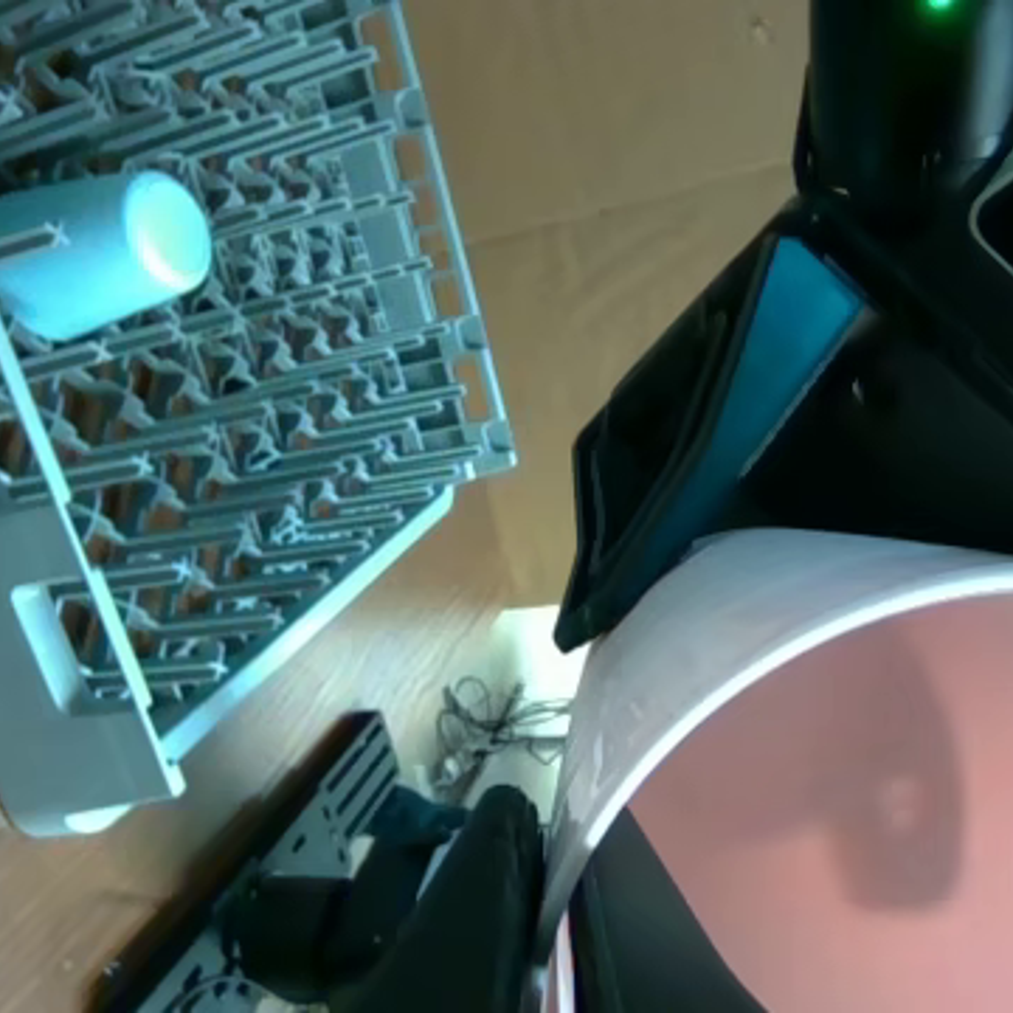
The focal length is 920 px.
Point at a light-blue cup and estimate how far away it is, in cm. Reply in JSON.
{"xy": [128, 263], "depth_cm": 41.5}
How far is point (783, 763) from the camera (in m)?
0.136
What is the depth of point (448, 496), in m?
0.846
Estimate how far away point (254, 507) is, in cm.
59.2
